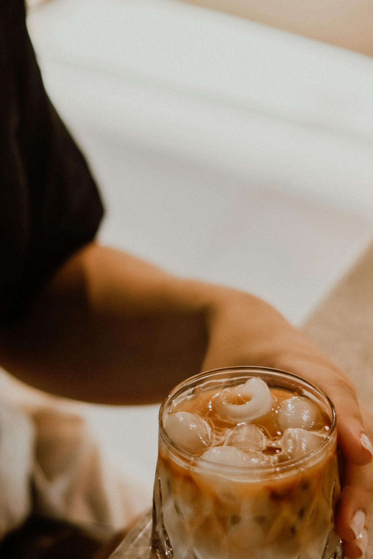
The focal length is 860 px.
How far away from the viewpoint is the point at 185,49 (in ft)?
10.4

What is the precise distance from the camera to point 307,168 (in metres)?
2.77

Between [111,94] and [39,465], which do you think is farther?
[111,94]

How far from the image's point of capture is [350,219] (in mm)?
2531

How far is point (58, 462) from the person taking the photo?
3.46 ft

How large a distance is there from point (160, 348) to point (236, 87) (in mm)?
2191

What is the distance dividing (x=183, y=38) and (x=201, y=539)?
2.94 meters

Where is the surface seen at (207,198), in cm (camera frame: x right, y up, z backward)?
(7, 25, -267)

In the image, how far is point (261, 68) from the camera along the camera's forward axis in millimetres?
3094

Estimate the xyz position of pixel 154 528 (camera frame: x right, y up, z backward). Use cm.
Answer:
(-2, -16, -55)

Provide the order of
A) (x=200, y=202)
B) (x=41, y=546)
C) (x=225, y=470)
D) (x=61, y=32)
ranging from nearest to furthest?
(x=225, y=470)
(x=41, y=546)
(x=200, y=202)
(x=61, y=32)

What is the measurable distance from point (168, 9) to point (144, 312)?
2.82 meters

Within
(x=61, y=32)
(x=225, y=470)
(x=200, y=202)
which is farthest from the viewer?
(x=61, y=32)

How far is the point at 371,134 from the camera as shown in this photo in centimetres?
275

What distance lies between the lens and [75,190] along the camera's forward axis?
40.5 inches

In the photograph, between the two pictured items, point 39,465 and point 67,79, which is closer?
point 39,465

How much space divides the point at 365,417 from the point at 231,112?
95.9 inches

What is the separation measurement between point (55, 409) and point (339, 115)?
1.96m

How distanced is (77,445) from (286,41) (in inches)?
100

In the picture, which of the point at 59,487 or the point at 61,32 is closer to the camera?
the point at 59,487

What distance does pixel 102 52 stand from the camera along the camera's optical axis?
3.14 metres

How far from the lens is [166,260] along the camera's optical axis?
2.42 m

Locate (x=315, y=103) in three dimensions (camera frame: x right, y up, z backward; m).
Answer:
(0.43, 0.60, -2.94)
